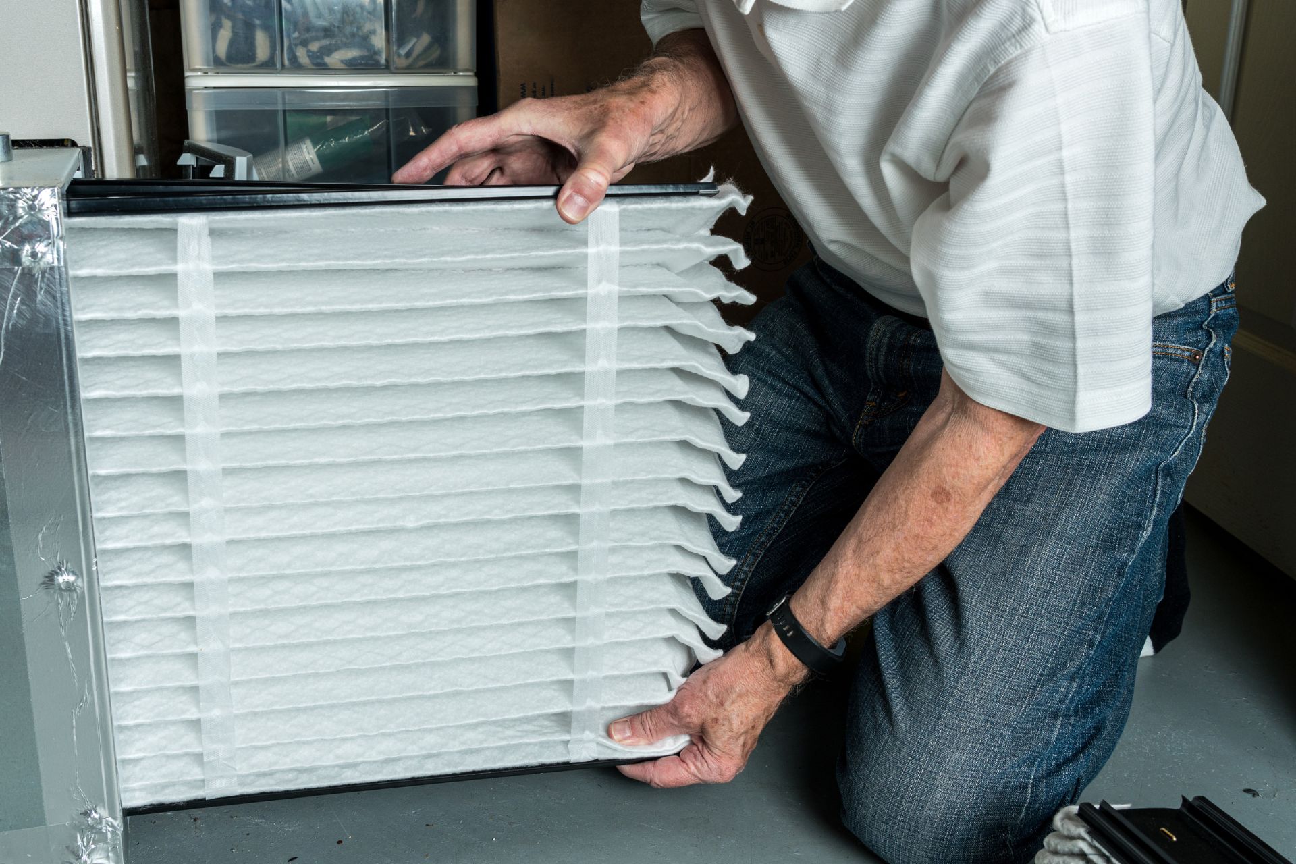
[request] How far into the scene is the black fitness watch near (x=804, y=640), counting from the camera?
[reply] Around 1.279 m.
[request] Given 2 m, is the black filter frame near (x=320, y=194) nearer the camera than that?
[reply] Yep.
